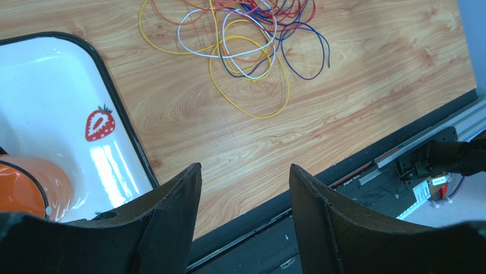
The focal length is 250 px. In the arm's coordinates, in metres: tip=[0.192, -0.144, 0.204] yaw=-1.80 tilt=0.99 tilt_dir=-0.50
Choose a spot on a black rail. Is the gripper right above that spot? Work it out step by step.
Black rail: at (332, 176)
Where the gripper would land: (190, 161)
Gap right in the picture ≈ 0.246 m
Gap up in the picture ≈ -0.025 m
Picture right, in the arm's axes = (cos(yaw), sin(yaw)) = (cos(-1.80), sin(-1.80)) = (-0.227, -0.974)
Picture up, in the arm's axes = (-sin(yaw), cos(yaw)) = (0.974, -0.227)
Move = gap right × picture right + gap up × picture up = 0.246 × (-0.227, -0.974) + (-0.025) × (0.974, -0.227) = (-0.080, -0.234) m
Goal = tip + move = (0.192, -0.144) + (-0.080, -0.234) = (0.112, -0.378) m
Distance to move = √((-0.080)² + (-0.234)²) = 0.247 m
Lined up (within 0.02 m)? 0.247 ≥ 0.02, so no
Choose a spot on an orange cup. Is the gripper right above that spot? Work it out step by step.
Orange cup: at (28, 188)
Where the gripper would land: (190, 161)
Gap right in the picture ≈ -0.142 m
Gap up in the picture ≈ -0.020 m
Picture right, in the arm's axes = (cos(yaw), sin(yaw)) = (cos(-1.80), sin(-1.80)) = (-0.227, -0.974)
Picture up, in the arm's axes = (-sin(yaw), cos(yaw)) = (0.974, -0.227)
Move = gap right × picture right + gap up × picture up = -0.142 × (-0.227, -0.974) + (-0.020) × (0.974, -0.227) = (0.013, 0.143) m
Goal = tip + move = (0.192, -0.144) + (0.013, 0.143) = (0.205, -0.001) m
Distance to move = √(0.013² + 0.143²) = 0.144 m
Lined up (within 0.02 m)? 0.144 ≥ 0.02, so no
